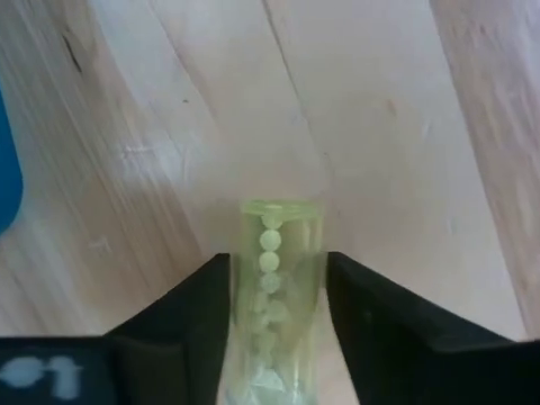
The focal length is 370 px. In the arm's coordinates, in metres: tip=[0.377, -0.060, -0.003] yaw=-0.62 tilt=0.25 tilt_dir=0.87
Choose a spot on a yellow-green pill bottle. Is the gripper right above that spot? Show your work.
Yellow-green pill bottle: at (273, 298)
Spot straight below the gripper: (283, 269)
Gap right in the picture ≈ -0.002 m
Gap up in the picture ≈ -0.009 m
Picture right, in the arm's axes = (cos(yaw), sin(yaw)) = (cos(-0.62), sin(-0.62)) = (0.814, -0.581)
Picture up, in the arm's axes = (-sin(yaw), cos(yaw)) = (0.581, 0.814)
Move = gap right × picture right + gap up × picture up = -0.002 × (0.814, -0.581) + (-0.009) × (0.581, 0.814) = (-0.007, -0.006) m
Target = tip + move = (0.377, -0.060) + (-0.007, -0.006) = (0.370, -0.066) m
Length of the move = √((-0.007)² + (-0.006)²) = 0.009 m
Lined up (within 0.02 m)? 0.009 < 0.02, so yes
